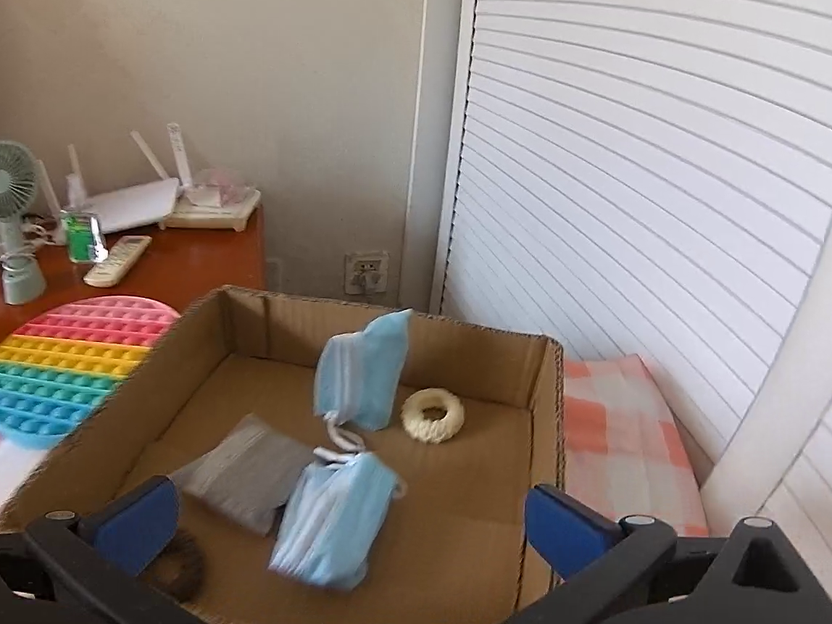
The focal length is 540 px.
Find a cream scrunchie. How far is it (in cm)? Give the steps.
Position in the image: (426, 430)
Edges: (401, 416), (464, 416)
Apparent size = 464 − 401 = 63 px
Real size ≈ 4.3 cm
Distance = focal length × real size ÷ apparent size = 540 × 4.3 ÷ 63 = 36.9 cm
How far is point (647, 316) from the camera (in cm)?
44.4
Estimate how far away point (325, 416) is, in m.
0.365
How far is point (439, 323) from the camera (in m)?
0.368
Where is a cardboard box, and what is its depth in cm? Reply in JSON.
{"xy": [450, 564], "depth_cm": 27.6}
